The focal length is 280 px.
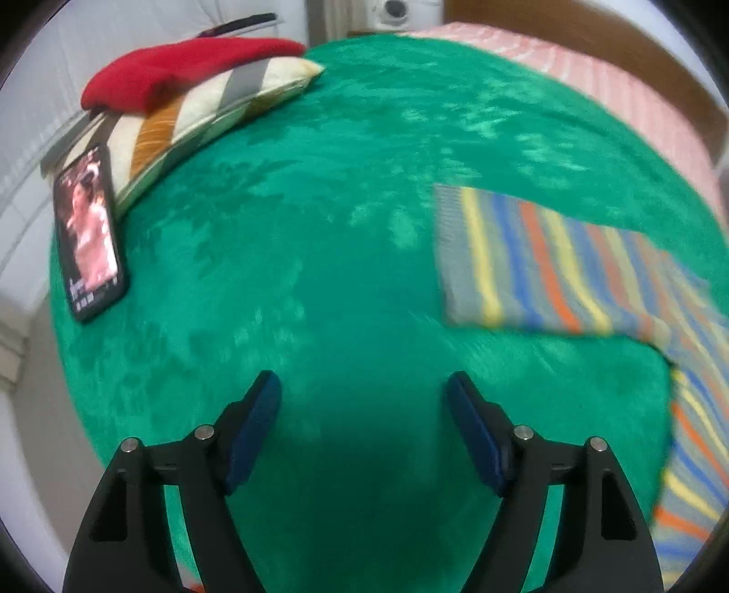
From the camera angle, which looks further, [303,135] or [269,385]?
[303,135]

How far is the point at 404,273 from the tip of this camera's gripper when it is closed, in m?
0.06

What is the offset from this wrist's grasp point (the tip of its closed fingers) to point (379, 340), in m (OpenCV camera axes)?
(0.008, -0.016, 0.009)

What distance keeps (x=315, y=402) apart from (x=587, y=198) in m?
0.30

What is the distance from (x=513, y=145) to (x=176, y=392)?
14.01 inches

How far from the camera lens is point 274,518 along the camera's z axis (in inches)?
3.77

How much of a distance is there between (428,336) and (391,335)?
0.02m

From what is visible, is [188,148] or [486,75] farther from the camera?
[486,75]

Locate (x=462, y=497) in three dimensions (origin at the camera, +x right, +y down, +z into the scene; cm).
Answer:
(4.6, 9.0, 10.1)

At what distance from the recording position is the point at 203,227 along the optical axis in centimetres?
18.0

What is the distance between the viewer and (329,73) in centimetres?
34.0

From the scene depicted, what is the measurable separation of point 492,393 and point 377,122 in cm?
26.3

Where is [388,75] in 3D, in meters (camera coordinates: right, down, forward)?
(0.039, -0.350, 0.330)

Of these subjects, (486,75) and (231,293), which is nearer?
(231,293)

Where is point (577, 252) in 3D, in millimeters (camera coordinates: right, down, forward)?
(159, -37, 163)

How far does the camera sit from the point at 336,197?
0.620 feet

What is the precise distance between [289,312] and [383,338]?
52mm

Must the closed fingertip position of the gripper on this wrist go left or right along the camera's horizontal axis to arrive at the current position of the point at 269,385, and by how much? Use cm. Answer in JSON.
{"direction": "left", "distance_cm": 4.0}

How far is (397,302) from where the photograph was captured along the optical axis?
5.87 inches

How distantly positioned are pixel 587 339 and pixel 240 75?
42.6cm

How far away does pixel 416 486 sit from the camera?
0.10 metres

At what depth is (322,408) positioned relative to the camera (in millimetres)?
123

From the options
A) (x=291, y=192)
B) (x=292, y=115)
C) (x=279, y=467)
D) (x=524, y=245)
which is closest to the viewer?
(x=279, y=467)

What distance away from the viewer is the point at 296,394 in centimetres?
12.6

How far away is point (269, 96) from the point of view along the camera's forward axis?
25.1 centimetres

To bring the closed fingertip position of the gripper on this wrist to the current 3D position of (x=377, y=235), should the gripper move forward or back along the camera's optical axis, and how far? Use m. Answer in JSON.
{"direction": "forward", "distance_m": 0.041}

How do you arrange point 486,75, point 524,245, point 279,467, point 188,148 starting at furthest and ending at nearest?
point 486,75 → point 188,148 → point 524,245 → point 279,467
